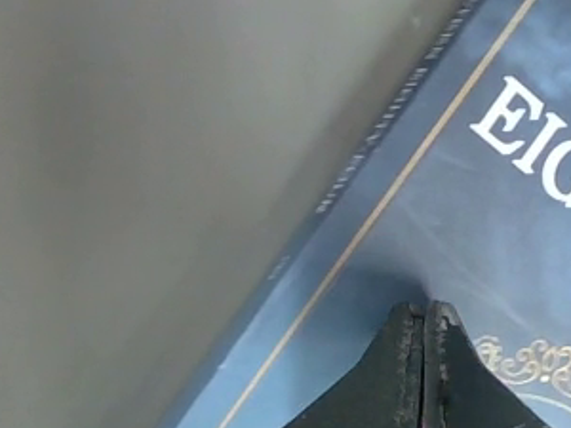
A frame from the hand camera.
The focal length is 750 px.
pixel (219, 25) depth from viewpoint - 15 cm
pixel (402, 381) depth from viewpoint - 10 cm
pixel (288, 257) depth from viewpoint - 15 cm
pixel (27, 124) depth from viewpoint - 15 cm
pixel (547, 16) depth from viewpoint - 15 cm
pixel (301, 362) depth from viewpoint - 15 cm
